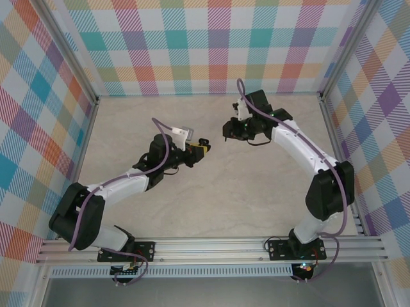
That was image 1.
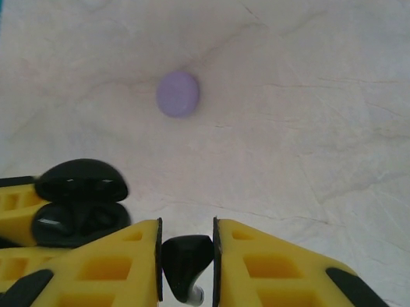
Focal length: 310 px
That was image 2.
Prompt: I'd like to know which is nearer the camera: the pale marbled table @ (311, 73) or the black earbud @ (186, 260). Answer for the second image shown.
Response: the black earbud

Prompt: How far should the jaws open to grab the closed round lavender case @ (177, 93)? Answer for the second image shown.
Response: 0.048 m

